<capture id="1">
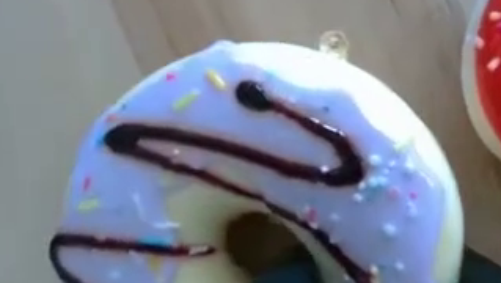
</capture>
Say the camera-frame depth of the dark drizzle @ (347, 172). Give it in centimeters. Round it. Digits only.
8
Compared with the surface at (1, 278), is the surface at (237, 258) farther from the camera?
no
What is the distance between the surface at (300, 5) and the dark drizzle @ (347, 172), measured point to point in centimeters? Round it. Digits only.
5
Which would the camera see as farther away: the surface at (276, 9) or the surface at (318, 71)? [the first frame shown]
surface at (276, 9)
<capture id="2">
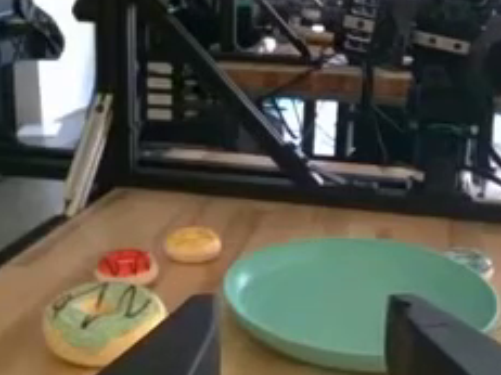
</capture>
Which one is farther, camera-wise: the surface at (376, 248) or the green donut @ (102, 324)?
surface at (376, 248)
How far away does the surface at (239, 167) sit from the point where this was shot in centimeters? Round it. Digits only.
85
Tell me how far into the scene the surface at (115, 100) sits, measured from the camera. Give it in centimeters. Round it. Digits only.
80
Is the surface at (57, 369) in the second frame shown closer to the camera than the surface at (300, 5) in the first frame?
no
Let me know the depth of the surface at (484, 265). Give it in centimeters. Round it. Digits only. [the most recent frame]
62
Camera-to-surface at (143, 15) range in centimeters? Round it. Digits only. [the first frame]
12
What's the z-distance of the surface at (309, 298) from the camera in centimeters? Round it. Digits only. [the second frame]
55
